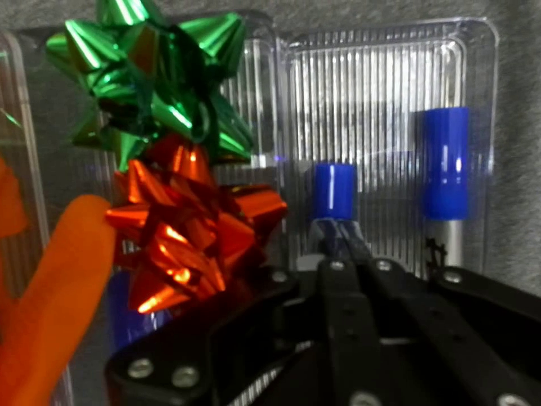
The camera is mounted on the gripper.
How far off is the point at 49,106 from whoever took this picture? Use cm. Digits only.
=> 18.4
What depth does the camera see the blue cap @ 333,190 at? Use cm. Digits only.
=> 17.3
